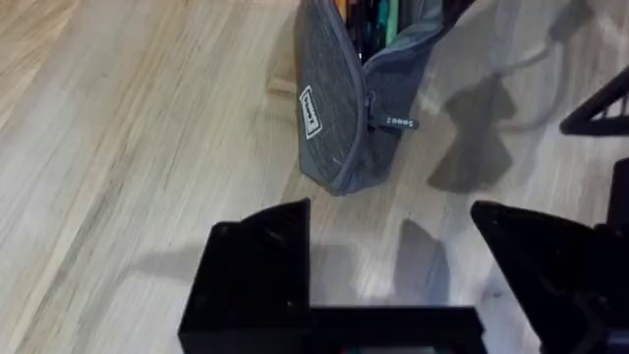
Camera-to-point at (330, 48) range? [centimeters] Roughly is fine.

25 centimeters

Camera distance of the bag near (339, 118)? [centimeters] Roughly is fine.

26 centimeters

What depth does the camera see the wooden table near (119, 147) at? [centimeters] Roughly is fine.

29 centimeters

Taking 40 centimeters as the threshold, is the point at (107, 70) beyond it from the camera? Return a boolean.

false

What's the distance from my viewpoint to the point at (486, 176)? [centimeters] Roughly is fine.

33 centimeters

